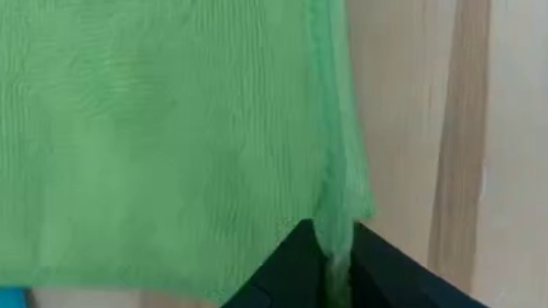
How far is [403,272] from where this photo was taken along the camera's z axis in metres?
0.077

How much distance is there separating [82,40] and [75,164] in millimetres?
35

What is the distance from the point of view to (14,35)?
136mm

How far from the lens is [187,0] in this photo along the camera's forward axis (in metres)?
0.137

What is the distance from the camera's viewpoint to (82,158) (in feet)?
0.465

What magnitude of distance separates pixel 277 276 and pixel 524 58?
13.4 cm

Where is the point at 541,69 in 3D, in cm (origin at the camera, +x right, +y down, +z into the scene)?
(9.2, -2.9, 16.7)

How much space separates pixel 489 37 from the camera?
16.6 centimetres

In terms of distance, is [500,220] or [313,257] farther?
[500,220]

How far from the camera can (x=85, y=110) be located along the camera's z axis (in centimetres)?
14.0

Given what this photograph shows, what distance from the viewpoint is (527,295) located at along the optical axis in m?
0.168

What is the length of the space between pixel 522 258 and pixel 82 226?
14.4cm

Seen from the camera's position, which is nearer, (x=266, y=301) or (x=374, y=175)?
(x=266, y=301)

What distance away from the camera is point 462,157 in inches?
6.53

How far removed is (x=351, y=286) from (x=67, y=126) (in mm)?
95

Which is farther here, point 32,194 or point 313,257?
point 32,194

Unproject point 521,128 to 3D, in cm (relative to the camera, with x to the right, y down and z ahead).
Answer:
(8.5, -0.9, 16.7)
